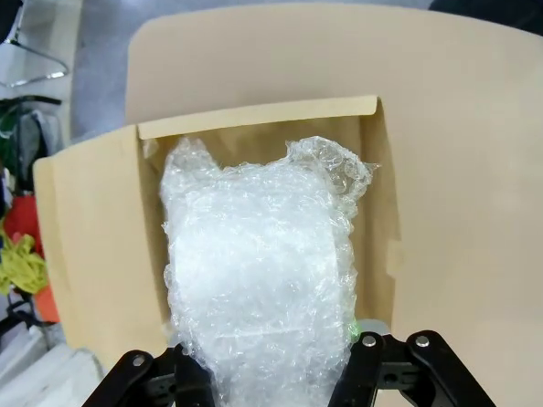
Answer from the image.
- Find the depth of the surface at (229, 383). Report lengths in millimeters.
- about 90 millimeters
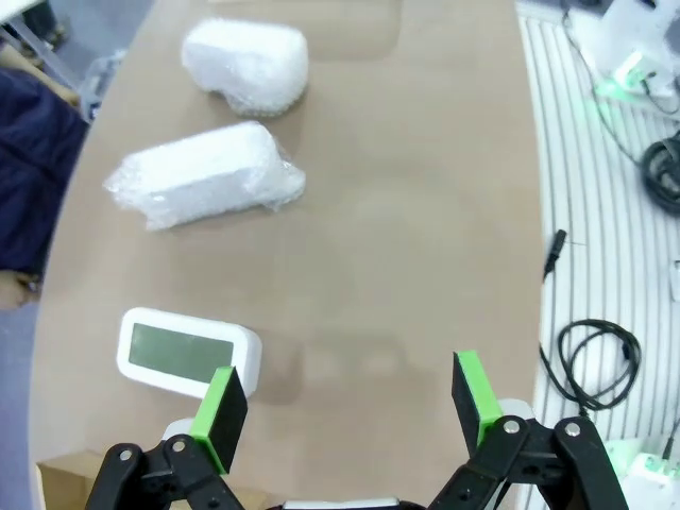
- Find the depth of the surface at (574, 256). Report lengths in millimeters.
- about 495 millimeters
